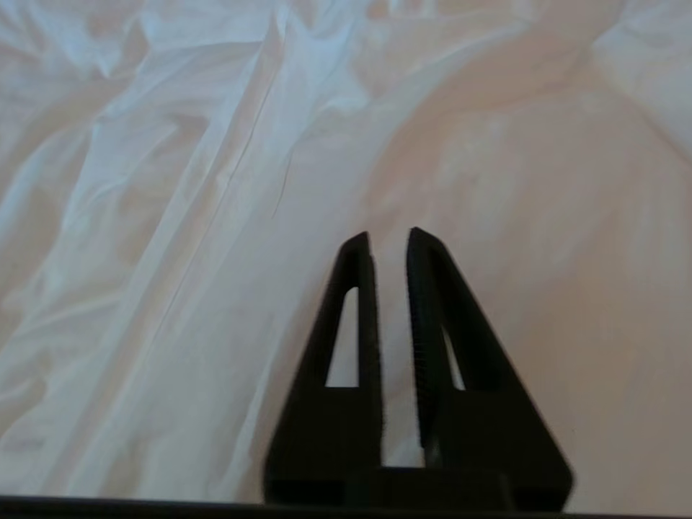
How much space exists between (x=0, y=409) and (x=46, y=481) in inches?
2.07

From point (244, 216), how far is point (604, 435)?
0.184m

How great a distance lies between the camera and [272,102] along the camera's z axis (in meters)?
0.277

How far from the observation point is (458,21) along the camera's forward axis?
240 millimetres

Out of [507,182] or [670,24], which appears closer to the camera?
[507,182]

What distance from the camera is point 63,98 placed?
320mm

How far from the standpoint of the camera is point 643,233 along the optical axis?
0.159 meters

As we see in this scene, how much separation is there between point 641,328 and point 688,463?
4.0cm

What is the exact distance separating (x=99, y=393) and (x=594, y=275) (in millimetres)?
216

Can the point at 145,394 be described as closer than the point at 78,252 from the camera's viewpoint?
Yes

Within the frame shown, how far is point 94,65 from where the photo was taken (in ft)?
1.084

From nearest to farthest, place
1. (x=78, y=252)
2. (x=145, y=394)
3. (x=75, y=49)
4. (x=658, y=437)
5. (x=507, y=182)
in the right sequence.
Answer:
(x=658, y=437), (x=507, y=182), (x=145, y=394), (x=78, y=252), (x=75, y=49)

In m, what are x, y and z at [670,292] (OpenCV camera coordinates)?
(0.106, 0.011, 0.150)

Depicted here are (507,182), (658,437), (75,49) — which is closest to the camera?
(658,437)

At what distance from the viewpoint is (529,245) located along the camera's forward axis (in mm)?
154

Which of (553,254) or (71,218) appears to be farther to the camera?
(71,218)

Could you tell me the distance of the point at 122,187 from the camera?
0.274 meters

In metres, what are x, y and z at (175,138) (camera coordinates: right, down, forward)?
(-0.103, -0.073, 0.281)

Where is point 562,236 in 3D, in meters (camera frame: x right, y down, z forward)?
(0.073, -0.008, 0.156)

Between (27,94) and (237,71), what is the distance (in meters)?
0.153

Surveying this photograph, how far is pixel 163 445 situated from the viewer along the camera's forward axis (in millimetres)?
199

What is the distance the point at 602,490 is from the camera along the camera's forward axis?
12.9 centimetres
